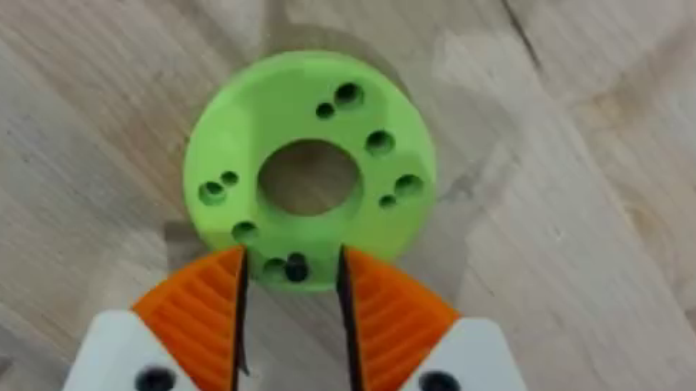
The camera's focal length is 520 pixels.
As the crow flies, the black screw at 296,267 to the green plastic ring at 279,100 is 6.1 cm.
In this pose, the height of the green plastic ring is 2.3 cm.
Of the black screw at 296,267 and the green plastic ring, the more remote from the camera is the black screw.
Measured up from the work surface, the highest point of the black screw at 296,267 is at 2.4 cm.
